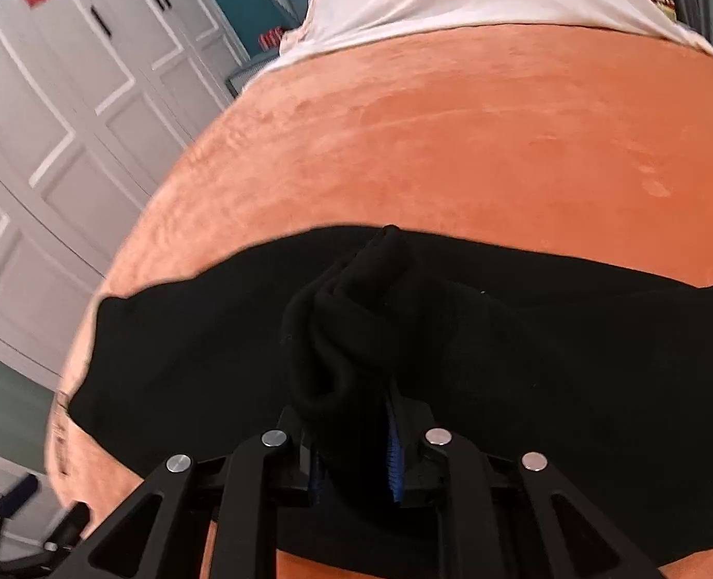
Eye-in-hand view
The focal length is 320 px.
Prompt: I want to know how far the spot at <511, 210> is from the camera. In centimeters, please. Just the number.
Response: 22.7

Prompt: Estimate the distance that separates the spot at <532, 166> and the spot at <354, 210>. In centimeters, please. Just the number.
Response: 17.5

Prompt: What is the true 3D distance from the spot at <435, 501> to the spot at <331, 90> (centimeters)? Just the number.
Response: 63.4

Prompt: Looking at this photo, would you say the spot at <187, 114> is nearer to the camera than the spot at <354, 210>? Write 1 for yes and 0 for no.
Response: 0

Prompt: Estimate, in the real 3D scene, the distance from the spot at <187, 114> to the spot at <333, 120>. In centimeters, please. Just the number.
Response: 126.8

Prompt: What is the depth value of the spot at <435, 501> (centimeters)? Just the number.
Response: 6.3

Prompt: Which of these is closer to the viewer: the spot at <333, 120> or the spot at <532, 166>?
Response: spot at <532, 166>

